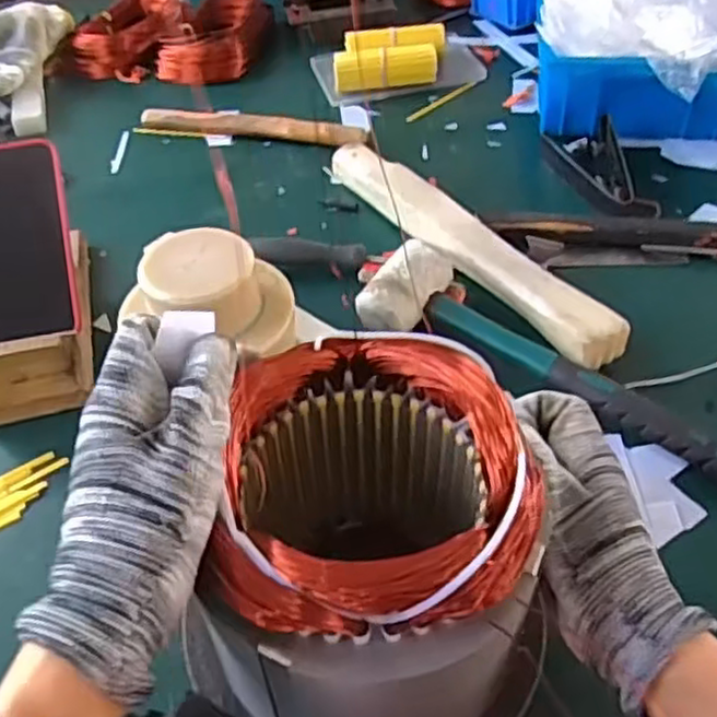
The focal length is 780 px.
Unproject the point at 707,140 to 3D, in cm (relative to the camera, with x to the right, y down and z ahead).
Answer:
(32.9, -20.6, 74.5)

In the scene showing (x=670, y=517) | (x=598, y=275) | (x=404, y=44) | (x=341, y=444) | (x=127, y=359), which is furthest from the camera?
(x=404, y=44)

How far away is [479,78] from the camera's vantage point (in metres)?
0.854

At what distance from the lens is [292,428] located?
369mm

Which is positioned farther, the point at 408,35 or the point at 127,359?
the point at 408,35

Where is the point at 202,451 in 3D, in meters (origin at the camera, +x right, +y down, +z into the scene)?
(-0.057, 0.034, 0.283)

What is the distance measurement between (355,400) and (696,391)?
0.293 meters

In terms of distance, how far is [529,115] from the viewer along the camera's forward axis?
78.9cm

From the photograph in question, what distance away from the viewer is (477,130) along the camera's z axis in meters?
0.780

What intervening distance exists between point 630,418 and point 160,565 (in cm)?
34.6

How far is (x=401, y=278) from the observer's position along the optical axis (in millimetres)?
572

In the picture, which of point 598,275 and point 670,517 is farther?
point 598,275

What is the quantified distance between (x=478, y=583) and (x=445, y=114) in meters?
0.613

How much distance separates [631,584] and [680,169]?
0.524m

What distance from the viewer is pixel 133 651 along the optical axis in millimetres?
257

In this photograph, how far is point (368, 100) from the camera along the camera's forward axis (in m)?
0.831

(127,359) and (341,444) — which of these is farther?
(341,444)

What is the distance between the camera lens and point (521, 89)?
824 mm

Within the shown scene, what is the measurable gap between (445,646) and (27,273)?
0.432 meters

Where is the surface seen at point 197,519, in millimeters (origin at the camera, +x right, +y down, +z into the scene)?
(-58, 58, 277)

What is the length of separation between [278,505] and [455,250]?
0.288 meters

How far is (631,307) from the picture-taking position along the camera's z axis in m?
0.618

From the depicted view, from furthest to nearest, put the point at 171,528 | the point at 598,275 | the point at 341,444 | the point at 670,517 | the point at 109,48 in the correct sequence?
the point at 109,48, the point at 598,275, the point at 670,517, the point at 341,444, the point at 171,528
